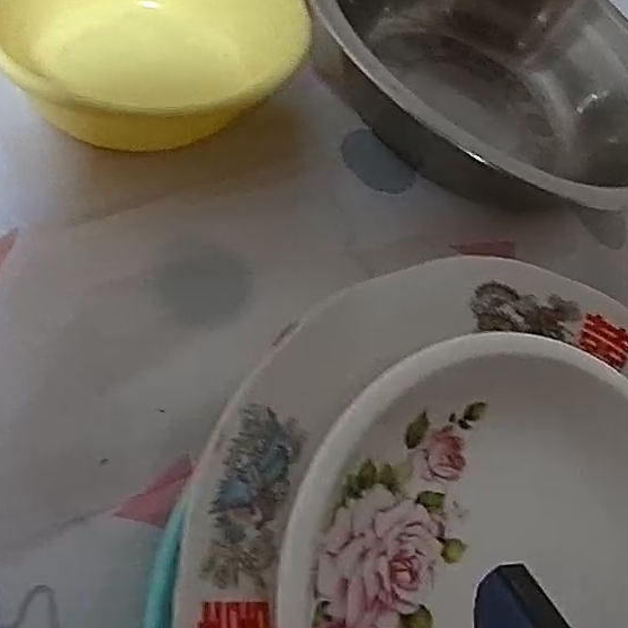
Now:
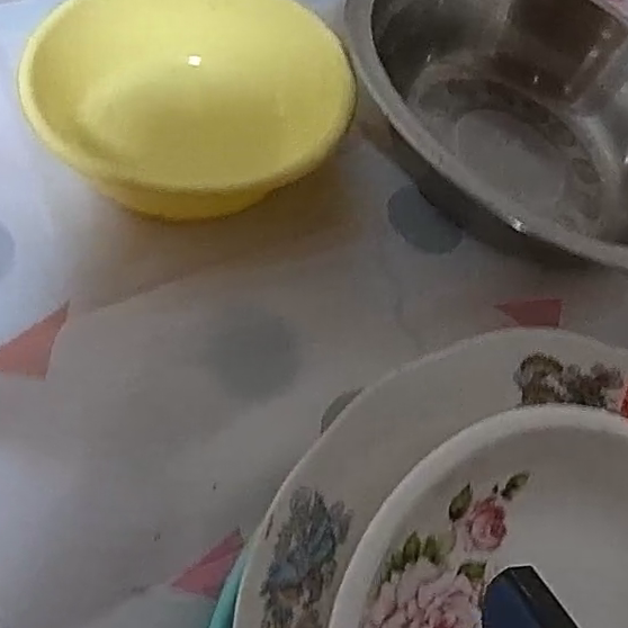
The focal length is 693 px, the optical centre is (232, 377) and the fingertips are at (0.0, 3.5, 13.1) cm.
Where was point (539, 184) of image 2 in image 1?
[494, 134]
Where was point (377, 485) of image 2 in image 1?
[331, 407]
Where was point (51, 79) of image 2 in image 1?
[7, 14]
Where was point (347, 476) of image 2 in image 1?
[299, 397]
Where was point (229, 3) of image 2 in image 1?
out of view
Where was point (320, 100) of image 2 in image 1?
[275, 36]
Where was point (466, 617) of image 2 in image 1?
[426, 549]
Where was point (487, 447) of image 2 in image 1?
[443, 371]
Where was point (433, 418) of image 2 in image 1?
[387, 342]
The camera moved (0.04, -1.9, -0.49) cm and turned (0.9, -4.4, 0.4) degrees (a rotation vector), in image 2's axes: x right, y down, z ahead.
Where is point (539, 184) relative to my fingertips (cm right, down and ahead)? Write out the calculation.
Match in image 1: (494, 134)
Lens distortion: too large to triangulate
Depth: about 26.8 cm
Right of the camera: about 13.2 cm
Down from the camera: about -8.3 cm
Offset = (right, down, depth) - fingertips = (13.2, -8.3, 26.8) - (0.0, 3.5, 13.1) = (13.2, -11.8, 13.7) cm
Between the fingers? no
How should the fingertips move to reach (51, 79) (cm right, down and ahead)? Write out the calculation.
Match in image 1: (7, 14)
Lens distortion: too large to triangulate
Depth: about 22.3 cm
Right of the camera: about -6.4 cm
Down from the camera: about -10.6 cm
Offset = (right, down, depth) - fingertips = (-6.4, -10.6, 22.3) - (0.0, 3.5, 13.1) = (-6.4, -14.1, 9.2) cm
Between the fingers? no
